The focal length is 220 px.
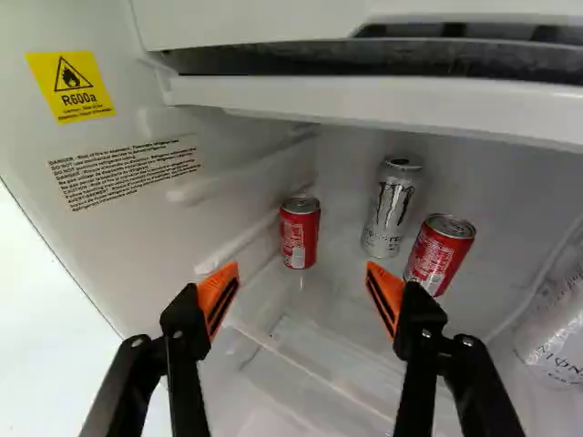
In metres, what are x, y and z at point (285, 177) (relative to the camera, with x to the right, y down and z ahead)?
(-0.022, -0.073, 0.317)

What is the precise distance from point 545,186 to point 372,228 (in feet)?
0.704

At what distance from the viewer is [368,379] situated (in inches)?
14.42

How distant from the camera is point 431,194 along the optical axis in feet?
1.094

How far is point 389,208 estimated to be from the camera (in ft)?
0.999

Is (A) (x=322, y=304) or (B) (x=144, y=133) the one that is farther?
(A) (x=322, y=304)

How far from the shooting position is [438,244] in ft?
0.840

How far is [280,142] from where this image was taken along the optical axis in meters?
0.283

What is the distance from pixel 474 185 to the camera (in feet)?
0.992

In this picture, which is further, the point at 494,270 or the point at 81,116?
the point at 494,270

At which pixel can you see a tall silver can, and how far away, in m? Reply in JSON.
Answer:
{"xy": [392, 208], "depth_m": 0.302}

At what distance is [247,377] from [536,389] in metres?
0.386

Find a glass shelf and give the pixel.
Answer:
(323, 350)

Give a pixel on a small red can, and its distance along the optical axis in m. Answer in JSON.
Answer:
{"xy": [300, 233], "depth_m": 0.294}

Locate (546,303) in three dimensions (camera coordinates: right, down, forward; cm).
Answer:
(24.3, 7.5, 20.9)

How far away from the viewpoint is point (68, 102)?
0.363 ft

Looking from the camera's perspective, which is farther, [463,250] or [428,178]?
[428,178]

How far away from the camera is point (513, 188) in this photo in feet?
0.925

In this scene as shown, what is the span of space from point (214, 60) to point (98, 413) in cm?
21.3

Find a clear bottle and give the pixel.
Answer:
(556, 338)

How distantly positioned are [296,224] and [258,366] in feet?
0.931
